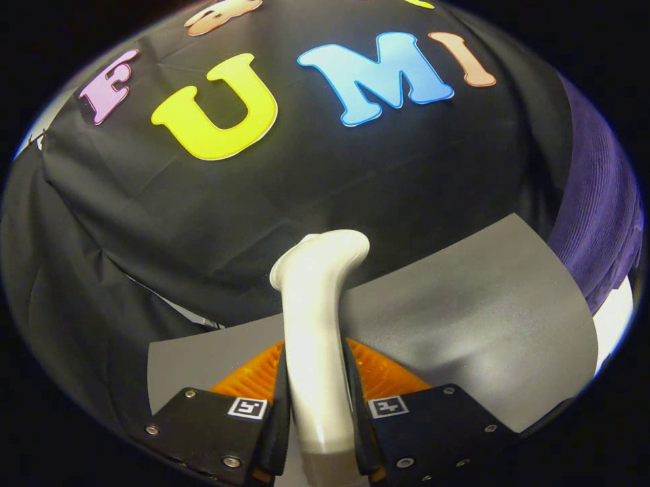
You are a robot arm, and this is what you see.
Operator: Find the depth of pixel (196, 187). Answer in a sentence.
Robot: The camera's distance to pixel (196, 187) comes out to 516 mm.
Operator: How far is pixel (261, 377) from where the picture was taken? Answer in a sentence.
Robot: The camera's distance to pixel (261, 377) comes out to 92 mm.
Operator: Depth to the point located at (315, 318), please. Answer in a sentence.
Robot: From the lens, the point located at (315, 318) is about 125 mm away.
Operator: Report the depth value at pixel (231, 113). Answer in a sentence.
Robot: Seen from the camera, pixel (231, 113) lies at a depth of 427 mm.
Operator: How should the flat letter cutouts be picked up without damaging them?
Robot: Lift each cutout gently by its edge so that it doesn't bend or tear.
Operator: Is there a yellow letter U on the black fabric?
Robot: Yes, a yellow letter U is on the black fabric.
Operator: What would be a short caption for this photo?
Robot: Gripper holding a white object near colorful letters
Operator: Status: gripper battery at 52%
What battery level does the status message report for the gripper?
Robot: The gripper battery is reported at 52%.
